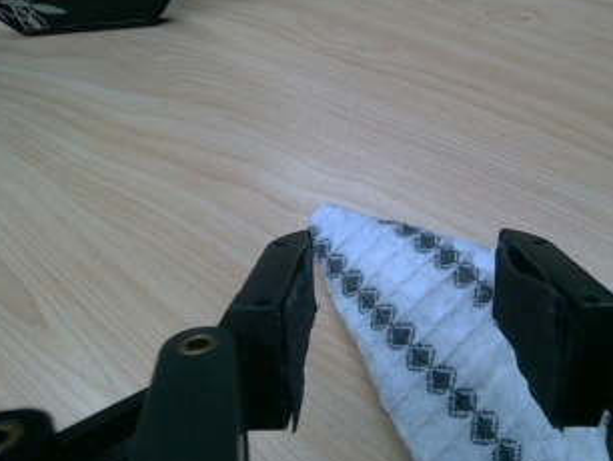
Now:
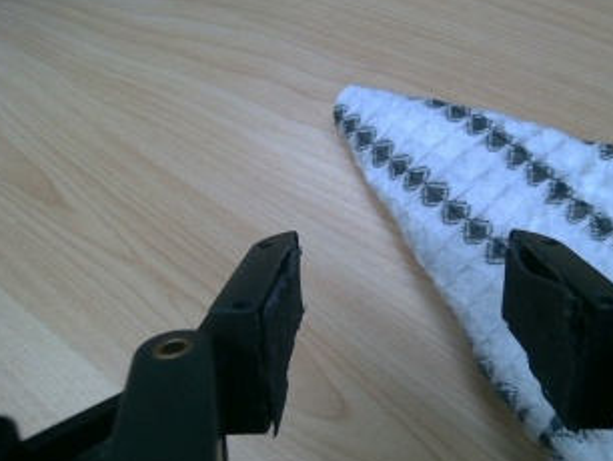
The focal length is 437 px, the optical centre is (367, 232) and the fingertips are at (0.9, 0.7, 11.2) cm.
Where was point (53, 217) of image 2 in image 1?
[33, 339]
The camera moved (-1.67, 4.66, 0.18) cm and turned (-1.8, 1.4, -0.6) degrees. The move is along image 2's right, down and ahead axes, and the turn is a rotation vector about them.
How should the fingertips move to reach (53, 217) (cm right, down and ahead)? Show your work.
In image 1: (33, 339)
Lens distortion: small
Without the rotation = (33, 339) rotated by (1.8, -1.4, 0.6) degrees = (17, 323)
Shift in y = 323 - 217 = 106 px
Pixels from centre = 323 - 232 = 91 px
Depth = (focal length · move down - pixels from centre · move ahead) / shift = (437 · 4.66 - 91 · 0.18) / 106 = (2036.42 - 16.38) / 106 = 2020.04 / 106 = 19.1 cm
Right of the camera ≈ -13.9 cm
Down from the camera ≈ -0.7 cm
From the fingertips = (right, down, depth) - fingertips = (-13.9, -0.7, 19.1) - (0.9, 0.7, 11.2) = (-14.8, -1.4, 7.9) cm
Between the fingers? no
